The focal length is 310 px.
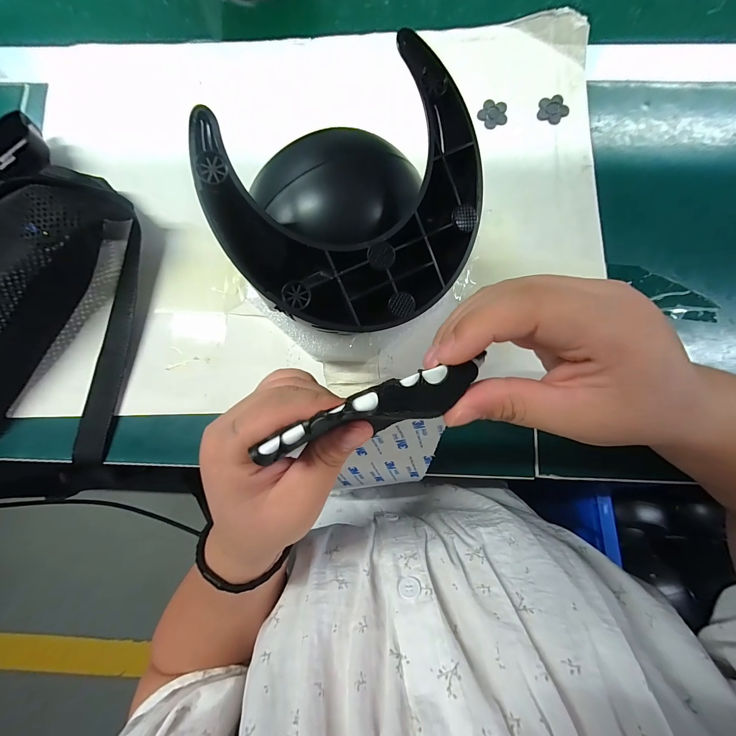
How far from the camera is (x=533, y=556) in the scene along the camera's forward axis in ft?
0.616

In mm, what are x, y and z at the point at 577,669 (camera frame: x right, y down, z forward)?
(94, 135, 139)

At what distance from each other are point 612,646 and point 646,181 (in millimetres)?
340

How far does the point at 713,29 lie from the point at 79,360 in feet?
2.089

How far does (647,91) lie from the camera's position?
279mm

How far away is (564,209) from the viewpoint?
10.51 inches

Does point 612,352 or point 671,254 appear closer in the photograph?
point 612,352

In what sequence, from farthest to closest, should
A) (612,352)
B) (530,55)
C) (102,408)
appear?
(530,55) → (102,408) → (612,352)

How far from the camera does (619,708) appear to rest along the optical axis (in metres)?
0.129

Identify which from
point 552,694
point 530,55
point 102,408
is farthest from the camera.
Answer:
point 530,55

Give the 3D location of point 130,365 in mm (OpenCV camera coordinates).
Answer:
(-196, -2, 257)

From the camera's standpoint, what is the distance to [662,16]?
290 millimetres

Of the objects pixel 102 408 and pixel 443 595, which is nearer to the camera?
pixel 443 595

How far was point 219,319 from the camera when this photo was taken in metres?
0.258

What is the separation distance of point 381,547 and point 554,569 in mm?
106

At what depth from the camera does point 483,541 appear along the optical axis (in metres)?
0.203

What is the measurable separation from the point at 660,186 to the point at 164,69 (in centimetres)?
45.9

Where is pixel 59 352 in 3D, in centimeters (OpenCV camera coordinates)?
(-25.6, -1.3, 25.7)

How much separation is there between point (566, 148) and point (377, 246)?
0.262 meters

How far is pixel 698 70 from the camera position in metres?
0.568

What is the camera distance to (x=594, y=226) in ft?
0.867

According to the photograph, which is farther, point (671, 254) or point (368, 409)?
point (671, 254)

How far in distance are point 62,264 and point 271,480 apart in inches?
10.00
